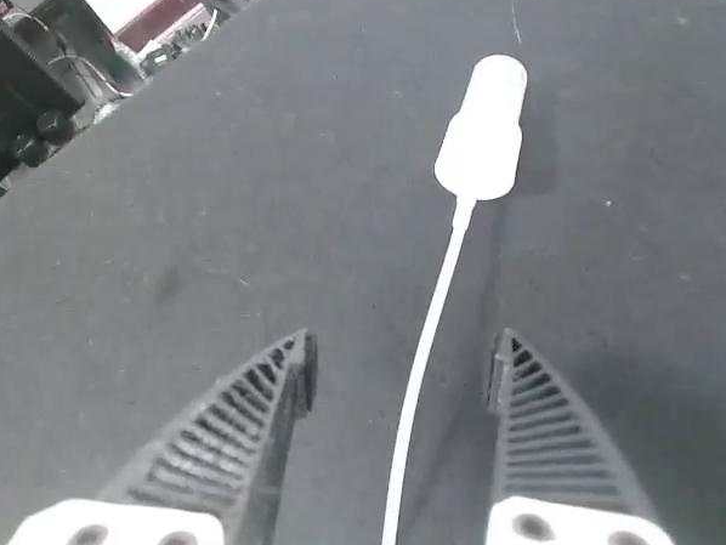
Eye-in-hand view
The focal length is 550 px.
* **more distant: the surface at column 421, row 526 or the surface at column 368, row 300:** surface at column 368, row 300
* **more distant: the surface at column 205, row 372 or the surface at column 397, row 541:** surface at column 205, row 372
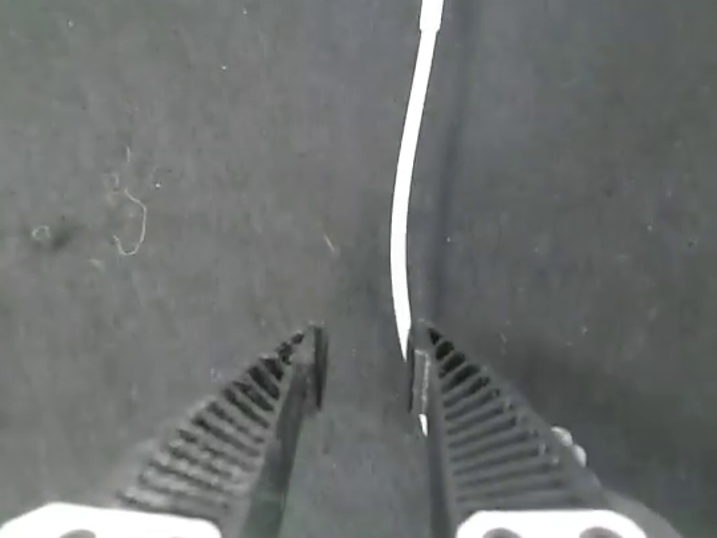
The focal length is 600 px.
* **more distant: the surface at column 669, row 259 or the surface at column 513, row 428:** surface at column 669, row 259
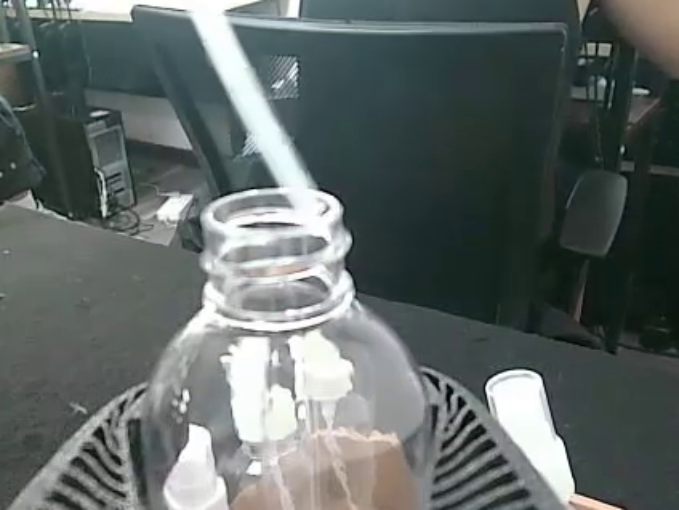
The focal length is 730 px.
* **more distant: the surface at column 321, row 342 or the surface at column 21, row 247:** surface at column 21, row 247
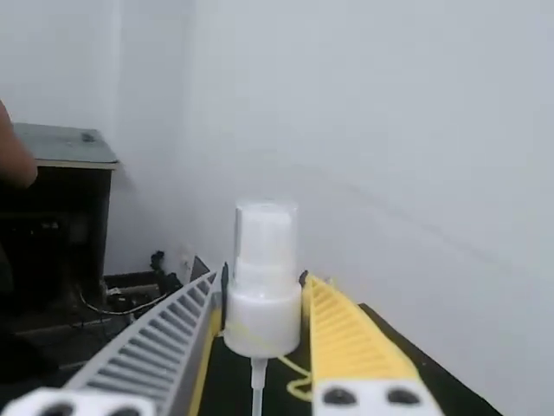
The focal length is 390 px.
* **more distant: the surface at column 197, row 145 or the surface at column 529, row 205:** surface at column 197, row 145
